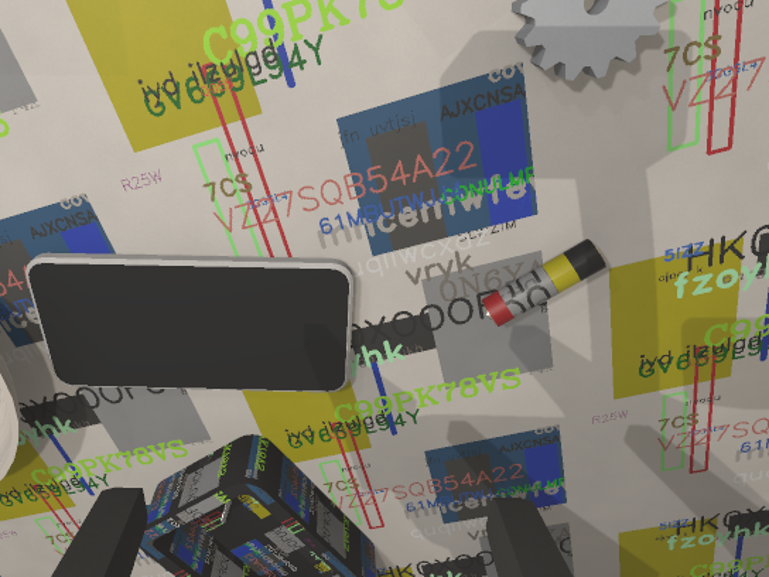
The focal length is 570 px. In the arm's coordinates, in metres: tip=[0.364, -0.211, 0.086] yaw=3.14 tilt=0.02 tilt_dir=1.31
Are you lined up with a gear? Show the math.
Gear: at (587, 31)
Spot straight below the gripper: (326, 214)
Offset right in the picture ≈ 0.086 m
Offset up in the picture ≈ 0.071 m
Picture right, in the arm's axes = (cos(yaw), sin(yaw)) = (cos(3.14), sin(3.14)) = (-1.000, 0.002)
Picture up, in the arm's axes = (-sin(yaw), cos(yaw)) = (-0.002, -1.000)
Move = offset right · picture right + offset up · picture up = 0.086 · (-1.000, 0.002) + 0.071 · (-0.002, -1.000) = (-0.086, -0.071) m
Goal = tip + move = (0.364, -0.211) + (-0.086, -0.071) = (0.278, -0.282) m
Length of the move = √((-0.086)² + (-0.071)²) = 0.112 m
Lined up (within 0.02 m)? 0.112 ≥ 0.02, so no
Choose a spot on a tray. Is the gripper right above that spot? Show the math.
Tray: at (260, 548)
Spot straight below the gripper: (326, 214)
Offset right in the picture ≈ -0.036 m
Offset up in the picture ≈ -0.213 m
Picture right, in the arm's axes = (cos(yaw), sin(yaw)) = (cos(3.14), sin(3.14)) = (-1.000, 0.002)
Picture up, in the arm's axes = (-sin(yaw), cos(yaw)) = (-0.002, -1.000)
Move = offset right · picture right + offset up · picture up = -0.036 · (-1.000, 0.002) + (-0.213) · (-0.002, -1.000) = (0.036, 0.213) m
Goal = tip + move = (0.364, -0.211) + (0.036, 0.213) = (0.400, 0.002) m
Length of the move = √(0.036² + 0.213²) = 0.216 m
Lined up (within 0.02 m)? 0.216 ≥ 0.02, so no
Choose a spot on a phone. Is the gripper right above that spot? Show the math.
Phone: at (195, 321)
Spot straight below the gripper: (326, 214)
Offset right in the picture ≈ -0.059 m
Offset up in the picture ≈ -0.049 m
Picture right, in the arm's axes = (cos(yaw), sin(yaw)) = (cos(3.14), sin(3.14)) = (-1.000, 0.002)
Picture up, in the arm's axes = (-sin(yaw), cos(yaw)) = (-0.002, -1.000)
Move = offset right · picture right + offset up · picture up = -0.059 · (-1.000, 0.002) + (-0.049) · (-0.002, -1.000) = (0.059, 0.049) m
Goal = tip + move = (0.364, -0.211) + (0.059, 0.049) = (0.423, -0.162) m
Length of the move = √(0.059² + 0.049²) = 0.077 m
Lined up (within 0.02 m)? 0.077 ≥ 0.02, so no
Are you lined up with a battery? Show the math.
Battery: at (543, 282)
Spot straight below the gripper: (326, 214)
Offset right in the picture ≈ 0.092 m
Offset up in the picture ≈ -0.023 m
Picture right, in the arm's axes = (cos(yaw), sin(yaw)) = (cos(3.14), sin(3.14)) = (-1.000, 0.002)
Picture up, in the arm's axes = (-sin(yaw), cos(yaw)) = (-0.002, -1.000)
Move = offset right · picture right + offset up · picture up = 0.092 · (-1.000, 0.002) + (-0.023) · (-0.002, -1.000) = (-0.092, 0.023) m
Goal = tip + move = (0.364, -0.211) + (-0.092, 0.023) = (0.272, -0.188) m
Length of the move = √((-0.092)² + 0.023²) = 0.095 m
Lined up (within 0.02 m)? 0.095 ≥ 0.02, so no
